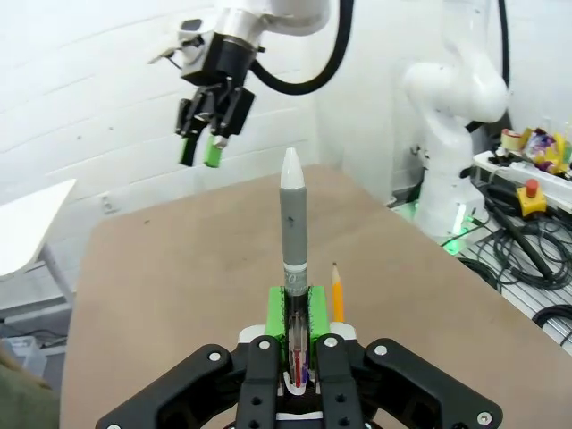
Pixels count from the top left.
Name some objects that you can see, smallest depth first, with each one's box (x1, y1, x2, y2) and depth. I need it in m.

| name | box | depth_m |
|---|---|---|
| red emergency stop button | [526, 179, 539, 198] | 0.655 |
| white table | [0, 180, 76, 307] | 0.749 |
| white table | [474, 151, 572, 214] | 0.889 |
| clear plastic bin | [0, 336, 47, 378] | 1.300 |

